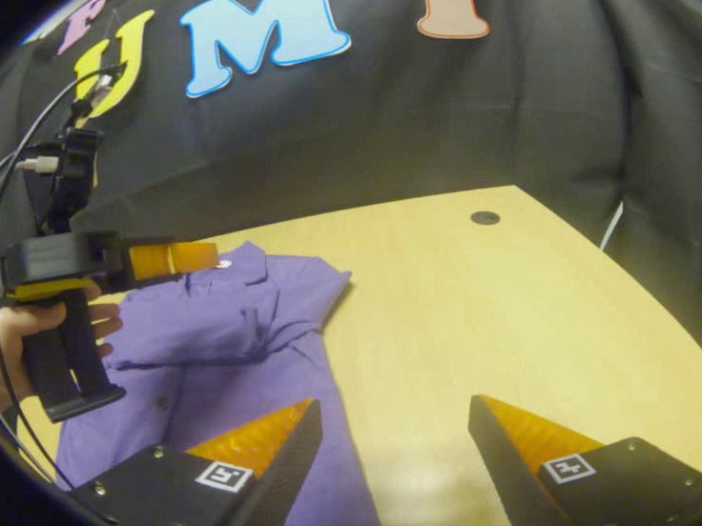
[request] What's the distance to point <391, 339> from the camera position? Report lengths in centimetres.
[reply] About 33.1cm.
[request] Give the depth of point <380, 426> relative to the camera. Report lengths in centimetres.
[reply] About 24.2cm.
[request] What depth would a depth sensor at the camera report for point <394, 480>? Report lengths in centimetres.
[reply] About 19.1cm.
